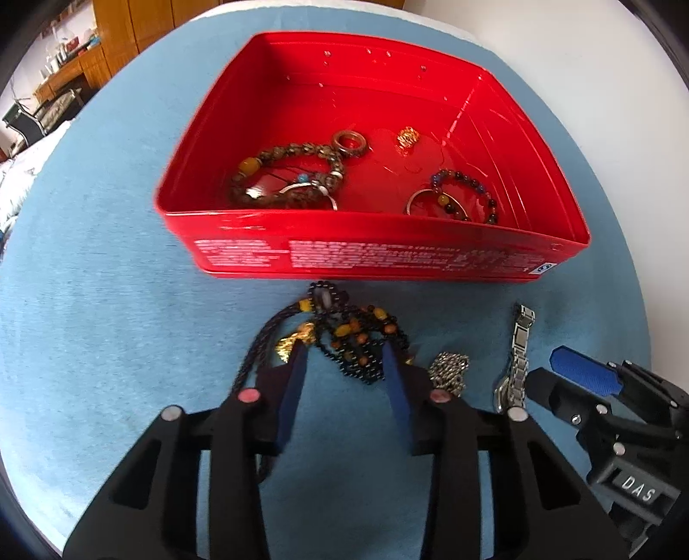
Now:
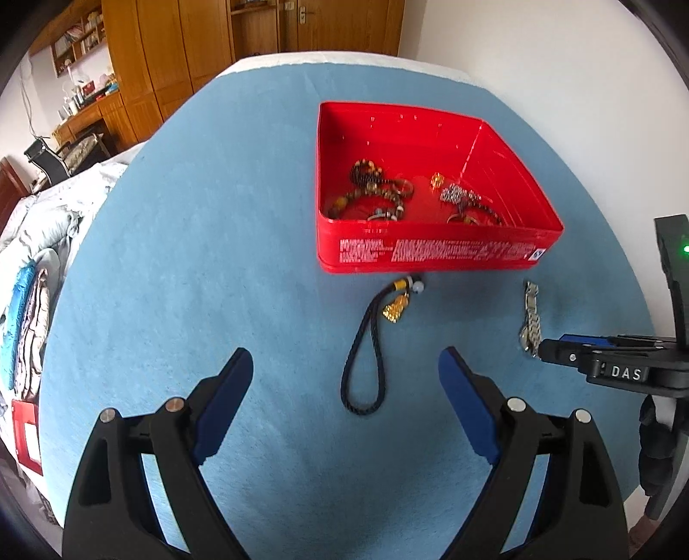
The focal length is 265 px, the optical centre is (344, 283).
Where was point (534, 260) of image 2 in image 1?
[537, 275]
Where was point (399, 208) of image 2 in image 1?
[335, 173]
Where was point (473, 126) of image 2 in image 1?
[470, 73]
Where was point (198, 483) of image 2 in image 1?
on the gripper
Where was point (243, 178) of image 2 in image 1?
[152, 137]
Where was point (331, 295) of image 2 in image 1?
[208, 312]
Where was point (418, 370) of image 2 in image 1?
[321, 439]
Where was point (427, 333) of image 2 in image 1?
[344, 385]
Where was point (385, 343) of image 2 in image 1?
hidden
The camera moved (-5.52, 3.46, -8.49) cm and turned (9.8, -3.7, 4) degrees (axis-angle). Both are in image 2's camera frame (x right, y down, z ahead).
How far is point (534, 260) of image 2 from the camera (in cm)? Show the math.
Match in image 1: (537, 275)
Lens distortion: too large to triangulate
Estimated depth ≈ 23.1 cm
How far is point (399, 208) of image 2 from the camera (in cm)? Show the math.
Match in image 1: (335, 173)
Lens distortion: too large to triangulate
Estimated depth ≈ 26.2 cm
